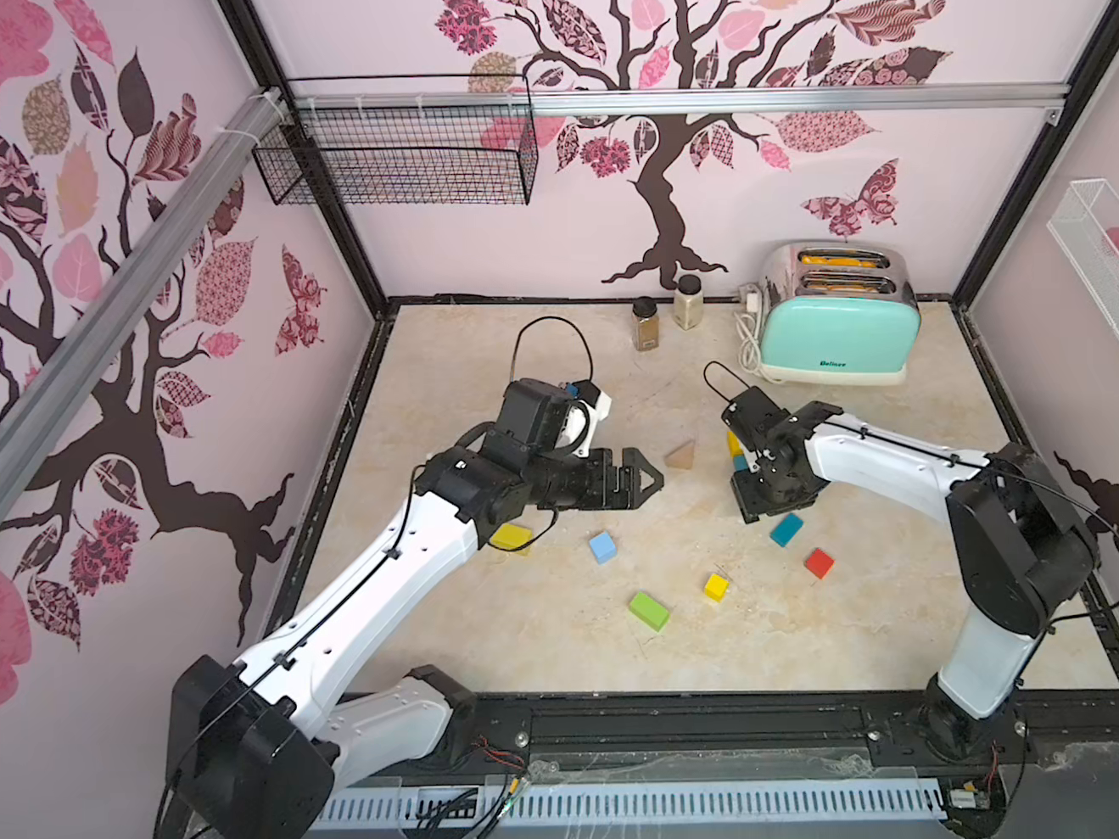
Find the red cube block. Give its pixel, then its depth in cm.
(819, 562), 89.6 cm
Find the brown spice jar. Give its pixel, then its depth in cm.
(647, 327), 111.1 cm
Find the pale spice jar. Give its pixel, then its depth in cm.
(689, 298), 113.3 cm
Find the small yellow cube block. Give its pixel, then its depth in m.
(717, 587), 0.857 m
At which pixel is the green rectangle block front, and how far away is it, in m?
(648, 607), 0.843 m
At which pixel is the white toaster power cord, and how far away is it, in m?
(751, 298), 1.089 m
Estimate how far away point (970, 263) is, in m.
1.215
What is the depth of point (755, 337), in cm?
107.1
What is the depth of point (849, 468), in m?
0.622
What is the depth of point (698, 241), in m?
1.188
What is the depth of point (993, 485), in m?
0.527
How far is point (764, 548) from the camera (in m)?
0.913
